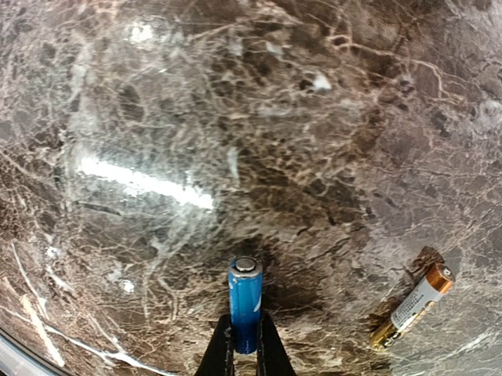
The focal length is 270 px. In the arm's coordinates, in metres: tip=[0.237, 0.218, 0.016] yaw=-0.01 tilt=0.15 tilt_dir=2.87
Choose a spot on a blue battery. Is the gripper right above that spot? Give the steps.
Blue battery: at (245, 270)
Where the gripper would land: (244, 324)
Gap right in the picture: about 0.001 m
Gap up in the picture: about 0.034 m
Picture right, in the arm's axes = (cos(yaw), sin(yaw)) = (cos(-0.01), sin(-0.01)) = (1.000, -0.010)
Picture up, in the arm's axes = (-sin(yaw), cos(yaw)) = (0.010, 1.000)
Move = gap right * picture right + gap up * picture up = 0.001 * (1.000, -0.010) + 0.034 * (0.010, 1.000) = (0.001, 0.034) m
New position = tip + move = (0.237, 0.218) + (0.001, 0.034) = (0.238, 0.252) m
Distance to move = sqrt(0.001^2 + 0.034^2) = 0.034 m
Lined up (within 0.02 m)? 0.034 >= 0.02, so no
